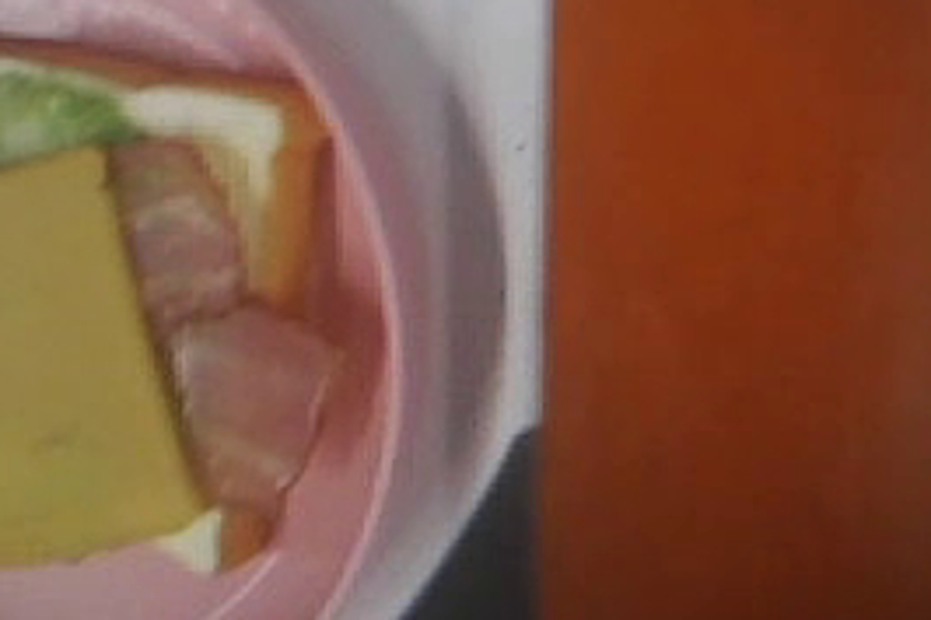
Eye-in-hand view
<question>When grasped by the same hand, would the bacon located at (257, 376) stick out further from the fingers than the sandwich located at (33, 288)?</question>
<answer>No</answer>
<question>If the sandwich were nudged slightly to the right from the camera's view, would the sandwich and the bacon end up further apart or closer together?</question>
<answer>Closer together</answer>
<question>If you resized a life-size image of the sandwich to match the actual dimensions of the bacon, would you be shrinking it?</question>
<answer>Yes</answer>
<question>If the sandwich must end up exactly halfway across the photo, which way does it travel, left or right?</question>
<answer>Right</answer>
